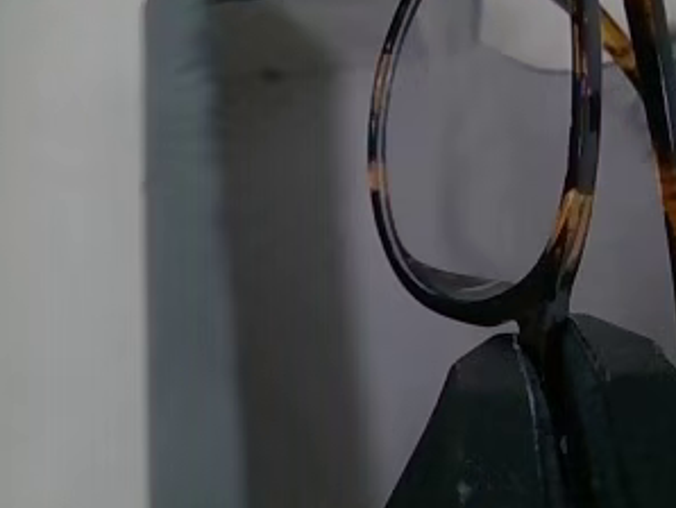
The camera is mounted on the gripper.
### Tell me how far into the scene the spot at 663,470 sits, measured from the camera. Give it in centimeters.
6.4 centimeters

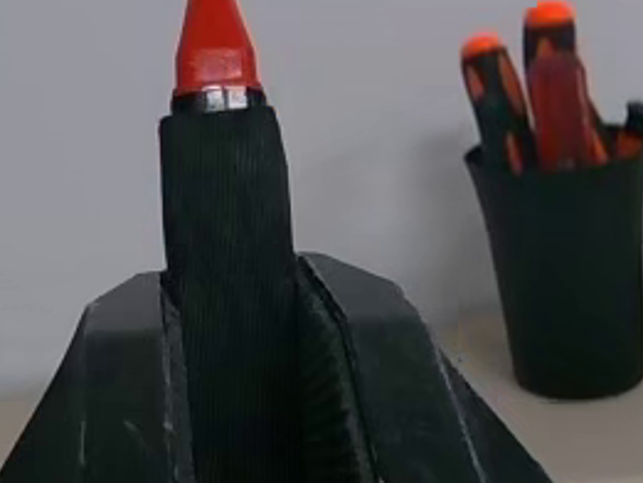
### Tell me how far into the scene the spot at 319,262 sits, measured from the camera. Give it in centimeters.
9.7 centimeters

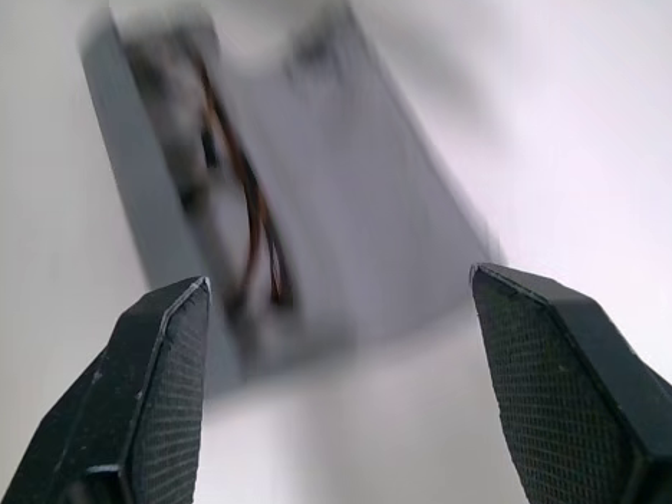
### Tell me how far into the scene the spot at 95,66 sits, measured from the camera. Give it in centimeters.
21.9 centimeters

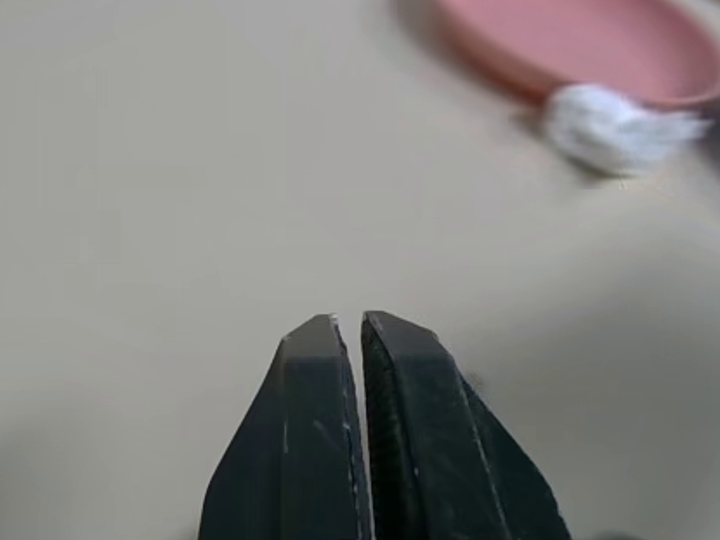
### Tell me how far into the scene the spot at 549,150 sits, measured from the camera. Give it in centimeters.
35.2 centimeters

